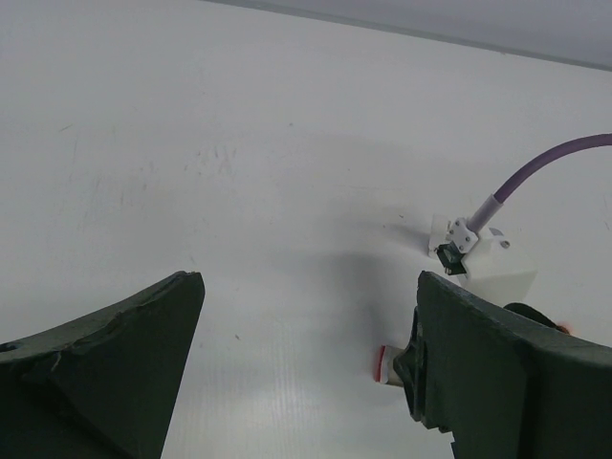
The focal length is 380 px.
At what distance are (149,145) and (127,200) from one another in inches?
2.67

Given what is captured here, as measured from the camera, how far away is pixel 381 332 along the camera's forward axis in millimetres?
406

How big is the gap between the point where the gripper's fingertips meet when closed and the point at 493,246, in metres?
0.178

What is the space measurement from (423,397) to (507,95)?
47.8 centimetres

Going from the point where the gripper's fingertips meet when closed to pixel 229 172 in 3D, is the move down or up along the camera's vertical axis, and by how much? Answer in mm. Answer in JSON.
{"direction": "up", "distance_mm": 86}

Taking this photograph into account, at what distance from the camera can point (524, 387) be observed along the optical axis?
7.4 centimetres

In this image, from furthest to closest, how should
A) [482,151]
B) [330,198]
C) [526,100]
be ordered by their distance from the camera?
[526,100], [482,151], [330,198]

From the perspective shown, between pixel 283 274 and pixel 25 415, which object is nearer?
pixel 25 415

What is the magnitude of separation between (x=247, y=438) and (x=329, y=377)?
96 millimetres

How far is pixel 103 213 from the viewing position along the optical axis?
0.379 m

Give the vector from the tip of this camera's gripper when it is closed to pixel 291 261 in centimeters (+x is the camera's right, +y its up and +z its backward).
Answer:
(-1.7, -1.3, -25.8)

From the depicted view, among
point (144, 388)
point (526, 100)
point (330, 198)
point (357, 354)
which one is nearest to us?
point (144, 388)

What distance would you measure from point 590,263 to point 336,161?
14.63 inches

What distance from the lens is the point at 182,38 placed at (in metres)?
0.463

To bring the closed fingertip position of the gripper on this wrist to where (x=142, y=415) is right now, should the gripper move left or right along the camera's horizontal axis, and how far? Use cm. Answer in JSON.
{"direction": "left", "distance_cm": 4.4}

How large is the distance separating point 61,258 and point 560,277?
580 mm

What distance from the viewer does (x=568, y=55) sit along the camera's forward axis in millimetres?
620

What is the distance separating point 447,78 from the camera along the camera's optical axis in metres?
0.542

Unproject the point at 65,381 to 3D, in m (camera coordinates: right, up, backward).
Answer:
(-0.045, -0.028, -0.069)

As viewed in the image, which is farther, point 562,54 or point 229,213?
point 562,54

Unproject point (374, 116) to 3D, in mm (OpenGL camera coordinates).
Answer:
(89, 154, -492)

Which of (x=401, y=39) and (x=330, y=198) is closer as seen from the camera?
(x=330, y=198)

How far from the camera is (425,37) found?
566 millimetres

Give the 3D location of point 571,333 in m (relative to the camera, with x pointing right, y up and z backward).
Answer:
(0.329, -0.124, -0.460)

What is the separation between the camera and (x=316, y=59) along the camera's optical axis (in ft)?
1.638

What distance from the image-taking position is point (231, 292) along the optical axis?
1.259 ft

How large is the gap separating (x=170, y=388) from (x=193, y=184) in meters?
0.318
